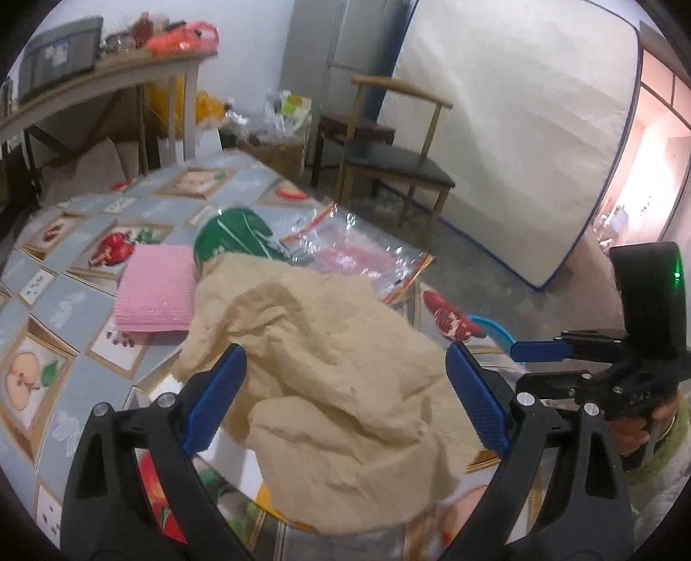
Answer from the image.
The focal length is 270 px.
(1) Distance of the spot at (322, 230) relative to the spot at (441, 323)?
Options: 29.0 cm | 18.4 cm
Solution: 18.4 cm
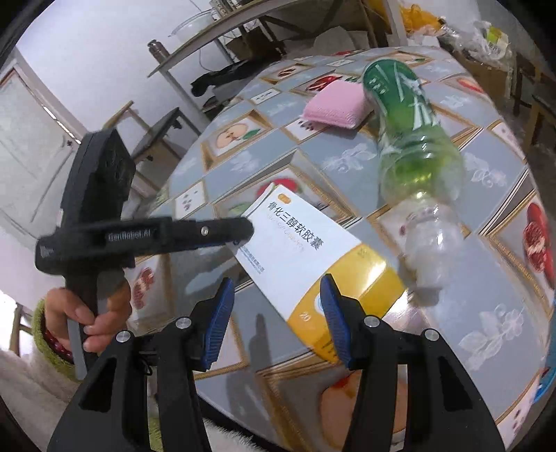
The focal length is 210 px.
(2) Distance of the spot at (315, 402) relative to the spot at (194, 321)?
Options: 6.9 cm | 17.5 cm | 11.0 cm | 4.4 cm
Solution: 11.0 cm
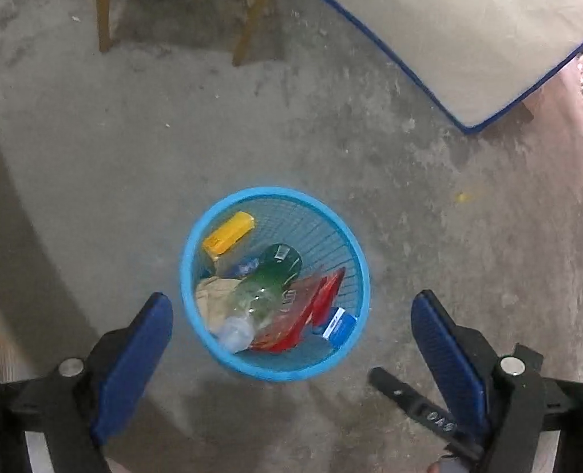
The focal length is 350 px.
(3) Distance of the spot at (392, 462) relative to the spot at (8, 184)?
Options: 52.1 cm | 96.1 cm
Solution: 96.1 cm
